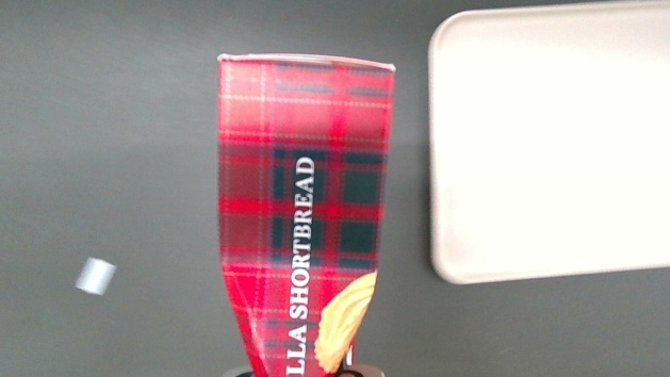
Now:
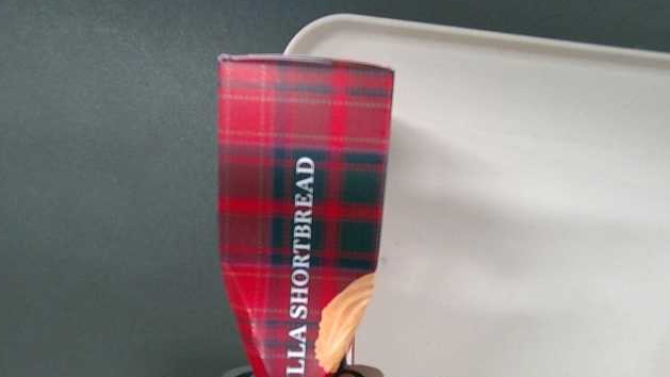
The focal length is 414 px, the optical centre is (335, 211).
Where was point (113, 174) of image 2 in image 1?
hidden
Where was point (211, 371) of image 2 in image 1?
[409, 232]
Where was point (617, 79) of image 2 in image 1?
[619, 18]
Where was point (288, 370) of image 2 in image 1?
moved
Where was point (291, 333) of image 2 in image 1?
moved
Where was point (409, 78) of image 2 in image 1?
[503, 39]
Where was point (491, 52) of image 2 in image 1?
[547, 16]
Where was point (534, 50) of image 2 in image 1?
[570, 10]
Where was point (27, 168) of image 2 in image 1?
hidden
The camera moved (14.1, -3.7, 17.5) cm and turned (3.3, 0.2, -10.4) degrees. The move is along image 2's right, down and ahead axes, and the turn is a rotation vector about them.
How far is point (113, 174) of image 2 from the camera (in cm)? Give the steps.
Match in image 1: hidden, so can't triangulate
Depth by eye ~ 22.6 cm
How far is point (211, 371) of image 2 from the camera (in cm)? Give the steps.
Match in image 1: (409, 232)
Lens distortion: small
With the camera's turn undone = (409, 232) rotated by (-3.3, -0.2, 10.4) degrees = (401, 269)
Shift in x = 401 - 211 = 190 px
Pixels from centre = 401 - 335 = 66 px
Depth = (focal length * move right - pixels from centre * move ahead) / shift = (414 * 14.1 - 66 * 17.5) / 190 = (5837.4 - 1155) / 190 = 4682.4 / 190 = 24.6 cm
